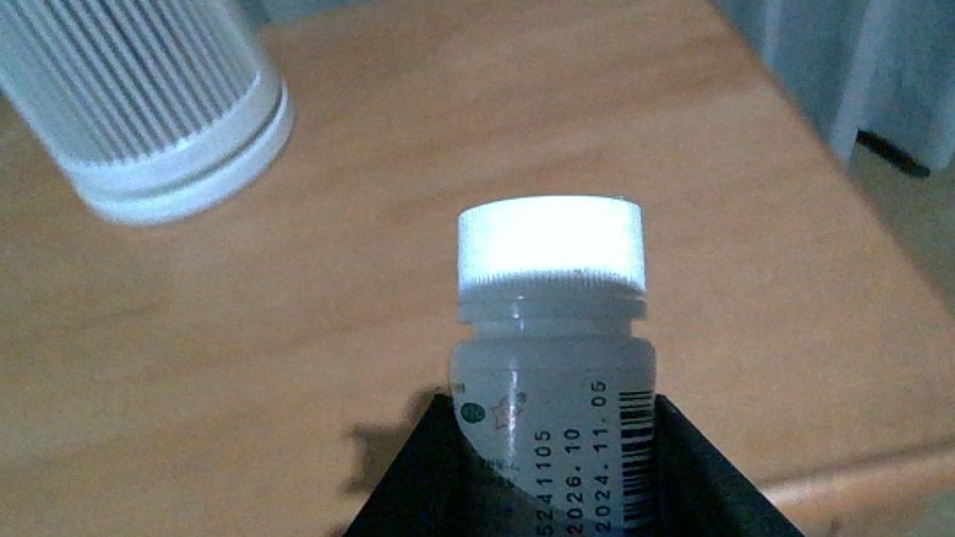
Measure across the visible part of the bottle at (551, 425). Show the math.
Real size ≈ 2.4 cm
Edges: (459, 427), (651, 423)
Size in the image = √((651 − 459)² + (427 − 423)²) = 192 px
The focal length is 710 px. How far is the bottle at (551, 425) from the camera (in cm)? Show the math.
Distance from the camera = focal length × real size / size in the image = 710 × 2.4 / 192 = 8.9 cm
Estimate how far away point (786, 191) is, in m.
0.299
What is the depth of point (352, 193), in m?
0.354
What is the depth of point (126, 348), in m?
0.314
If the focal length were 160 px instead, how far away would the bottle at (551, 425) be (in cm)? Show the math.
Distance from the camera = focal length × real size / size in the image = 160 × 2.4 / 192 = 2.0 cm
